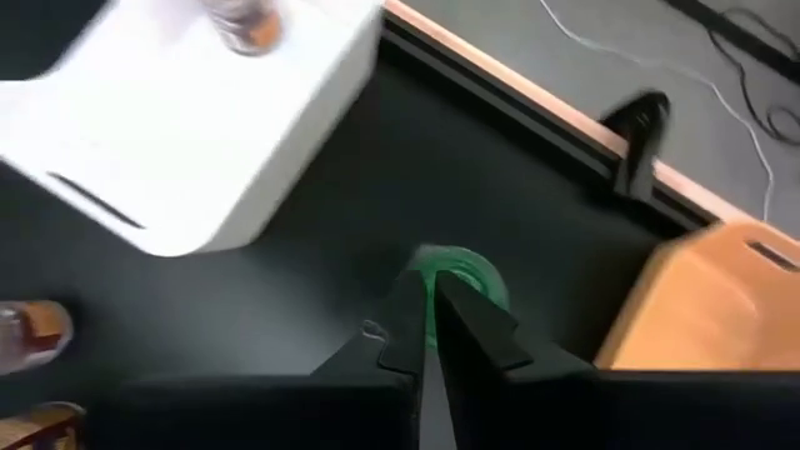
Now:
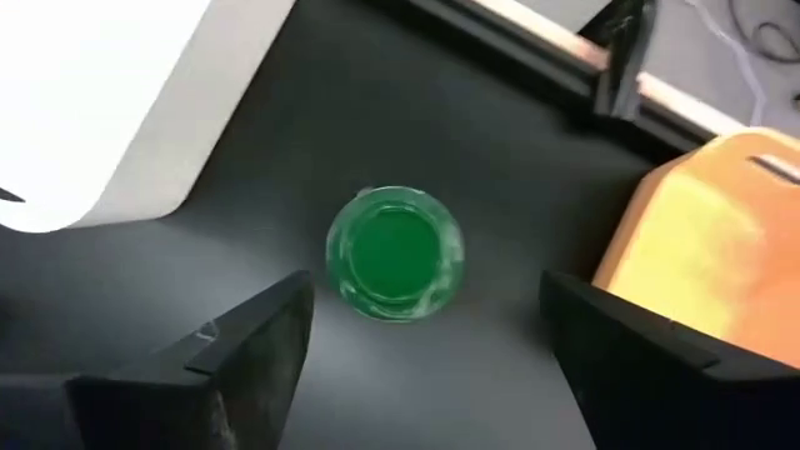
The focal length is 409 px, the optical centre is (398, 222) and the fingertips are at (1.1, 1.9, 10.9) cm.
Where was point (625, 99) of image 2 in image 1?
[641, 184]
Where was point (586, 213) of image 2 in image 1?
[603, 276]
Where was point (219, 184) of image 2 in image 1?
[284, 230]
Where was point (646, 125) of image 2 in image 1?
[658, 206]
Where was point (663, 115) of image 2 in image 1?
[673, 198]
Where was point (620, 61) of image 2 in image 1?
[637, 153]
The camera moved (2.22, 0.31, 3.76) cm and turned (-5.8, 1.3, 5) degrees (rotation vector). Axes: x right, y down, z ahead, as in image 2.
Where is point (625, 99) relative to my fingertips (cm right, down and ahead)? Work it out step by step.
Same point in image 1: (641, 184)
Lens distortion: small
Corrected for the turn = (641, 184) rotated by (5.8, -1.3, -5) degrees = (627, 122)
Shift in y = 122 − 99 = 23 px
Pixels from centre = 122 − 222 = -100 px
Depth = (focal length × move down − pixels from centre × move ahead) ÷ shift = (409 × 0.31 − (-100) × 3.76) ÷ 23 = (126.79 − (-376)) ÷ 23 = 502.79 ÷ 23 = 21.9 cm
Right of the camera ≈ 12.3 cm
Down from the camera ≈ -6.7 cm
Offset = (right, down, depth) − fingertips = (12.3, -6.7, 21.9) − (1.1, 1.9, 10.9) = (11.2, -8.6, 11.0) cm
Between the fingers? no
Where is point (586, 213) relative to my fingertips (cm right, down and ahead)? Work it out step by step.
Same point in image 1: (603, 276)
Lens distortion: small
Corrected for the turn = (603, 276) rotated by (5.8, -1.3, -5) degrees = (592, 217)
Shift in x = 592 − 586 = 6 px, too small to triangulate
Estimated depth ≈ 24.8 cm
Right of the camera = (x − centre x) × depth ÷ focal length = (586 − 398) × 24.8 ÷ 409 = 11.4 cm
Down from the camera = (y − centre y) × depth ÷ focal length = (213 − 222) × 24.8 ÷ 409 = -0.5 cm
Offset = (right, down, depth) − fingertips = (11.4, -0.5, 24.8) − (1.1, 1.9, 10.9) = (10.3, -2.4, 13.9) cm
Between the fingers? no
